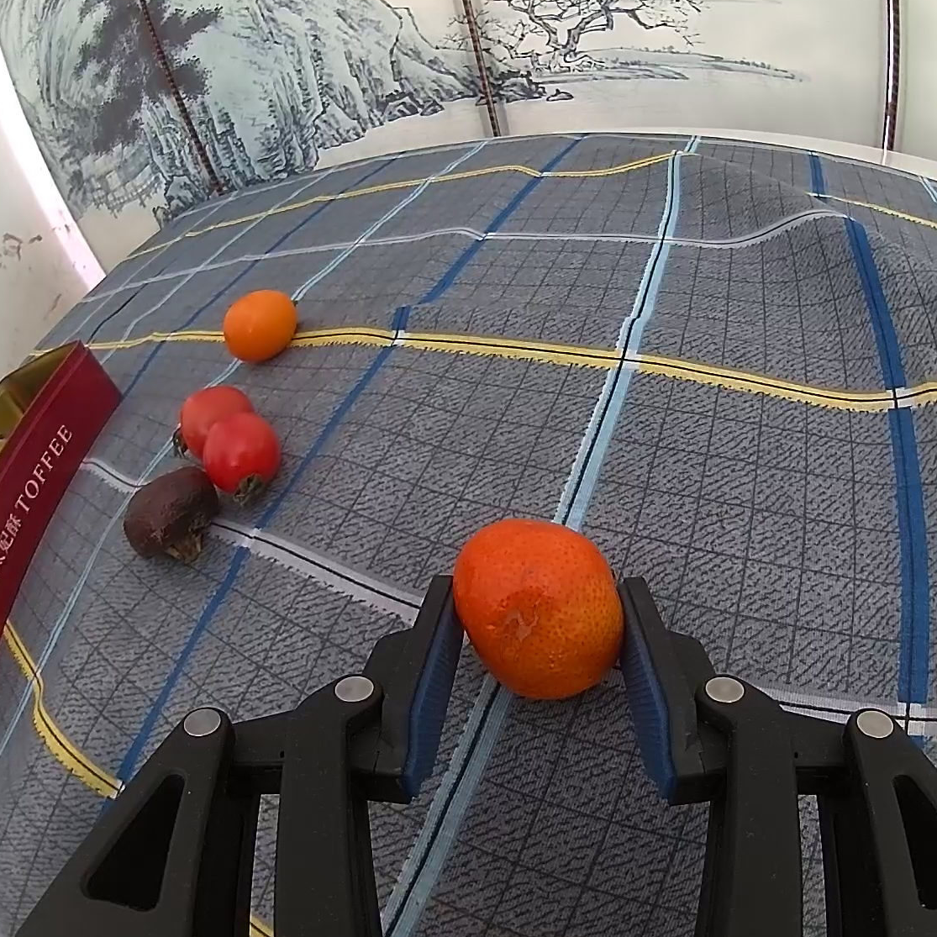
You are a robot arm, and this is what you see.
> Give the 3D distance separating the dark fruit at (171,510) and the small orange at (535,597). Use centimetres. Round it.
14
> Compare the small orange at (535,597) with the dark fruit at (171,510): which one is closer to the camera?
small orange
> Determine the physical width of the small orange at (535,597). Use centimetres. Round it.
3
